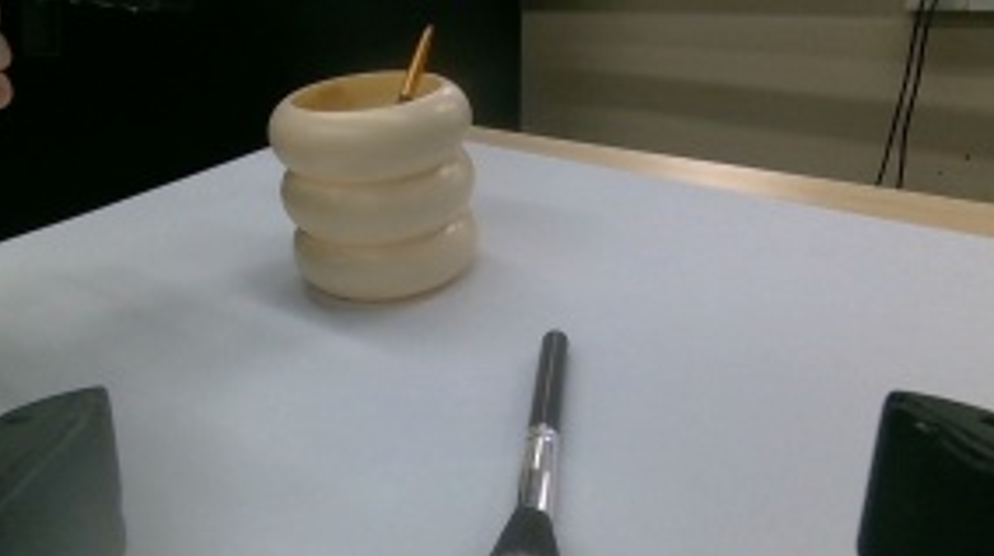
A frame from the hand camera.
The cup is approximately 4 in in width.
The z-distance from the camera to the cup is 14 in.
